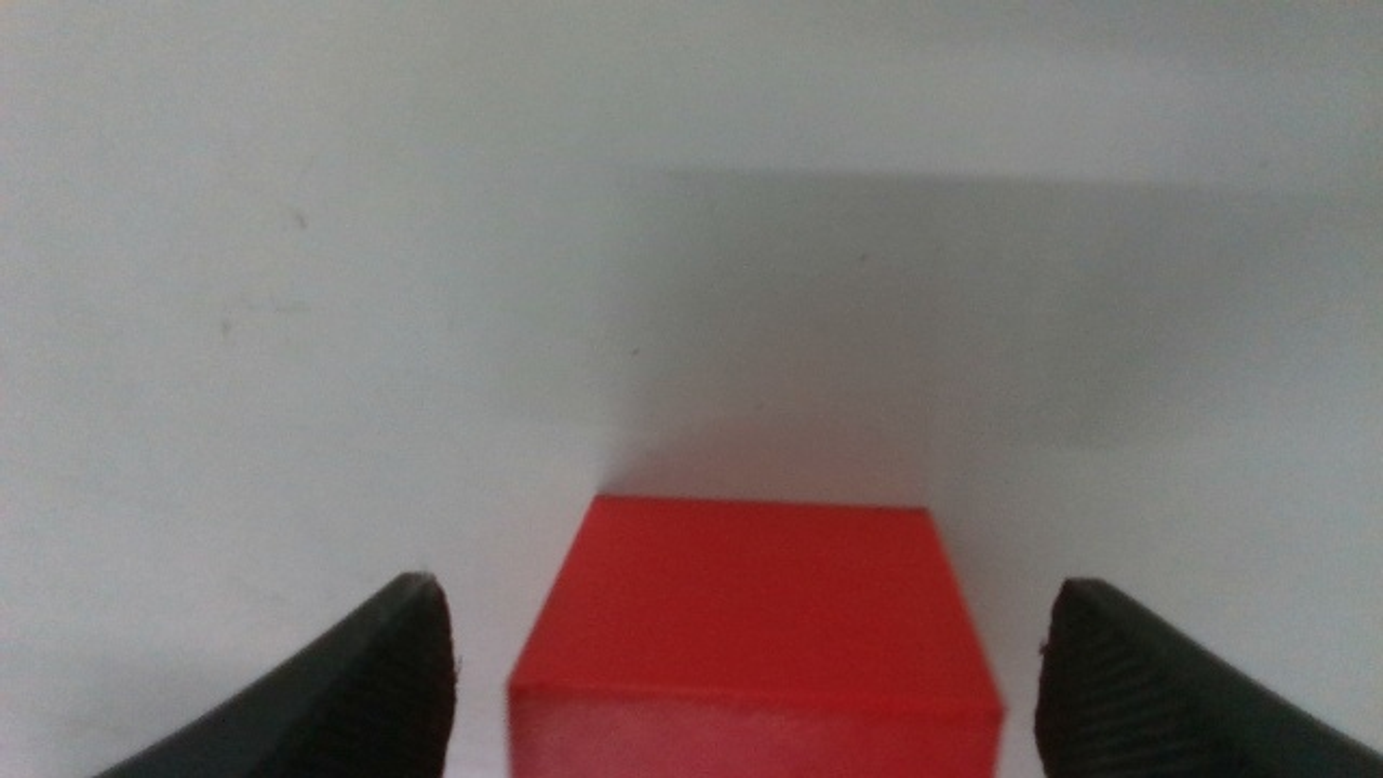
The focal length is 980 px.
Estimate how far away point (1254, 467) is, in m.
0.148
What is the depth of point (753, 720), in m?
0.108
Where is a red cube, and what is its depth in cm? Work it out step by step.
Pixel: (755, 636)
Edge pixels: (530, 635), (977, 635)
Apparent span = 977 - 530 = 447 px
Actual span ~ 5.7 cm
Depth = focal length * actual span / apparent span = 980 * 5.7 / 447 = 12.5 cm
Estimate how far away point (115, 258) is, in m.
0.147
